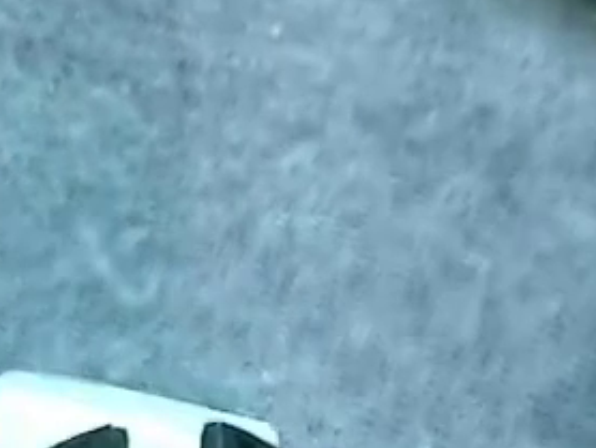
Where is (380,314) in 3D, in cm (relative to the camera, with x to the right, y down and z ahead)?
(1.4, 1.5, 16.2)

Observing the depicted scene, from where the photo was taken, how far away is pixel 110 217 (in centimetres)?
15.9

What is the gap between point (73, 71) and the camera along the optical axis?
155mm

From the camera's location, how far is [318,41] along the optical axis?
155 millimetres

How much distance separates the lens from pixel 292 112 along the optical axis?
157 millimetres

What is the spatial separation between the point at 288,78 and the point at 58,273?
0.164ft

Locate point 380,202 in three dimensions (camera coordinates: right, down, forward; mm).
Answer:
(13, -3, 159)

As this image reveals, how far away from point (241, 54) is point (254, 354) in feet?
0.163

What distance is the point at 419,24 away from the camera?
0.155 m

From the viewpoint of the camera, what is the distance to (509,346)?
0.163 m

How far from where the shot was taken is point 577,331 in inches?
6.40

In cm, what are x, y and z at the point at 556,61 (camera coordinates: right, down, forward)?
(4.0, -2.5, 15.6)

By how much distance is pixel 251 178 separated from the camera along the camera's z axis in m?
0.158

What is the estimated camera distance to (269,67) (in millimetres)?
155

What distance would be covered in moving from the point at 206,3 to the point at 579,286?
76 millimetres

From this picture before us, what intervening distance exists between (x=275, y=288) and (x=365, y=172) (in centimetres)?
2.4

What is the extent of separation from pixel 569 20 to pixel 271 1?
0.151ft

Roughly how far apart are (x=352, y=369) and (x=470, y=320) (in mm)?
21
